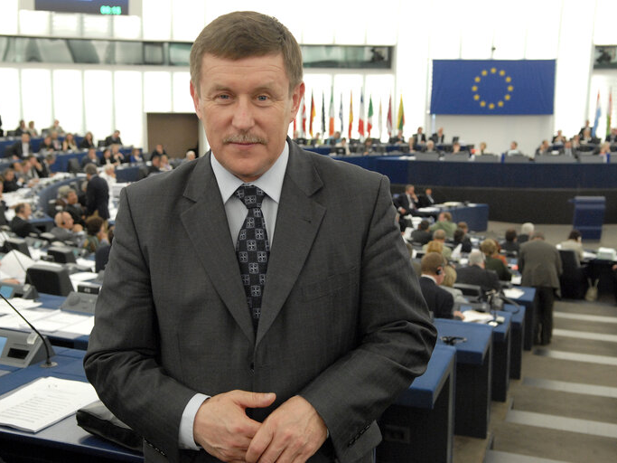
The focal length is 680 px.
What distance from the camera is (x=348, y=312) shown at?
1.45m

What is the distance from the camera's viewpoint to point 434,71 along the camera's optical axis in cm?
2272

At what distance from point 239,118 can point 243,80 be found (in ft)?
0.26

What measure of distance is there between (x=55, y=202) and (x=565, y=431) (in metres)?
8.06

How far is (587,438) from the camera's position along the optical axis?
227 inches

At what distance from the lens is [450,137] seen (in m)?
24.6

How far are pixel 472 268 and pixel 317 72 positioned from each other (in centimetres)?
1872

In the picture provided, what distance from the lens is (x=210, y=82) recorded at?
1.38 m

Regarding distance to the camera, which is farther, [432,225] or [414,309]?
[432,225]

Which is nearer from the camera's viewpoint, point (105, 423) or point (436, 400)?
point (105, 423)

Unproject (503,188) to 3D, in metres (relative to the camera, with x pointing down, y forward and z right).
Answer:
(-1.04, 16.55, 4.74)

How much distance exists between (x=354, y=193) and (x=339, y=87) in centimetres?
2425

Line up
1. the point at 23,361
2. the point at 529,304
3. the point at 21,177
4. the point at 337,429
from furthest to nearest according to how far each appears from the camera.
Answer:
the point at 21,177
the point at 529,304
the point at 23,361
the point at 337,429

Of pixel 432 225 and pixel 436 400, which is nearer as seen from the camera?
pixel 436 400

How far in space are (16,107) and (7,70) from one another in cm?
117

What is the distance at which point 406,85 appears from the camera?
2510cm

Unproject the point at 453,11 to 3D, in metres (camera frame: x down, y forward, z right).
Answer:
(-7.98, 24.72, 5.25)

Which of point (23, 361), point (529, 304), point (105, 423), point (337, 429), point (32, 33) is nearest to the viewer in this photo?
point (337, 429)

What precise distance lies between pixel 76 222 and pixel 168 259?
958cm

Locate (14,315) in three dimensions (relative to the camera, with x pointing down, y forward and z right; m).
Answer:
(0.51, 4.14, -1.78)

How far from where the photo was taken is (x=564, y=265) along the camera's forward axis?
10.6m

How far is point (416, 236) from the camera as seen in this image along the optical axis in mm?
10901

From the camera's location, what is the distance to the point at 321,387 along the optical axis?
4.50 feet
